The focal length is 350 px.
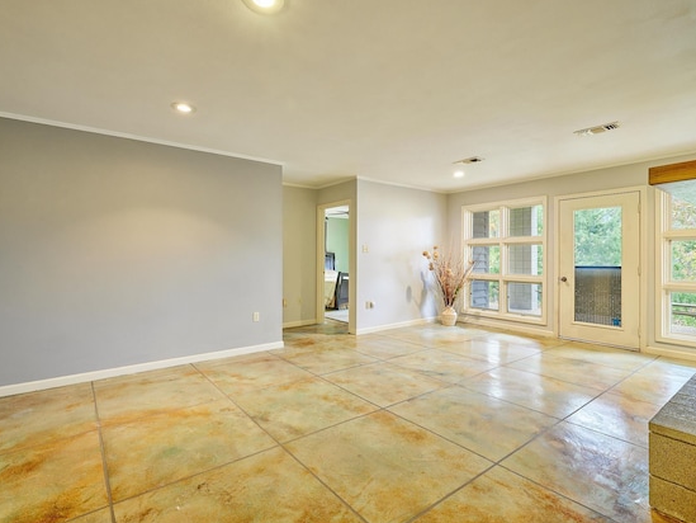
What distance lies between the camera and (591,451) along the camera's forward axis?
2252 mm

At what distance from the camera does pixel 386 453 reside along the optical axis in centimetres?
216

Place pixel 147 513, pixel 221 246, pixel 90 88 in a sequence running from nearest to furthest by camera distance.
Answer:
pixel 147 513 → pixel 90 88 → pixel 221 246

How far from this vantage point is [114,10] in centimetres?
168

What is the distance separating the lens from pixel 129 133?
3.37 m

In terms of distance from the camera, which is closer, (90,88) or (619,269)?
(90,88)

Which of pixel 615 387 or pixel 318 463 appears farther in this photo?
pixel 615 387

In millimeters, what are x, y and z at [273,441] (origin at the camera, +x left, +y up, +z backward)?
(491, -1163, -2271)

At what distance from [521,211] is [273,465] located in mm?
5445

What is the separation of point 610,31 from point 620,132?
2.05 metres

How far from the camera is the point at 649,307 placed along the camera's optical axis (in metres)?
4.62

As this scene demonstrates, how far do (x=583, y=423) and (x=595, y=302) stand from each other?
10.00 ft

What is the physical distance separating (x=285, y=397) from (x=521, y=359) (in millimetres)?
2833

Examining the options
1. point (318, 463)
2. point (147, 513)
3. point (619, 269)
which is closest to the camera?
point (147, 513)

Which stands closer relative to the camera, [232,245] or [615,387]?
[615,387]

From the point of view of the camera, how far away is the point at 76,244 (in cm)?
316

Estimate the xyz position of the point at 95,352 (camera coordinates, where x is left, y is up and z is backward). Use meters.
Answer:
(2.43, -0.87, -3.26)

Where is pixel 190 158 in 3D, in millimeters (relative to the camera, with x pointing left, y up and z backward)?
(1755, 1150, -3813)

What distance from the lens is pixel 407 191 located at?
6.07 metres

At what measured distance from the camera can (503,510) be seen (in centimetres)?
171

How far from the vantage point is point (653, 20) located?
186cm

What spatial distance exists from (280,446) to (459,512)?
1081 millimetres

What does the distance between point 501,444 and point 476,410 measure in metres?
0.49
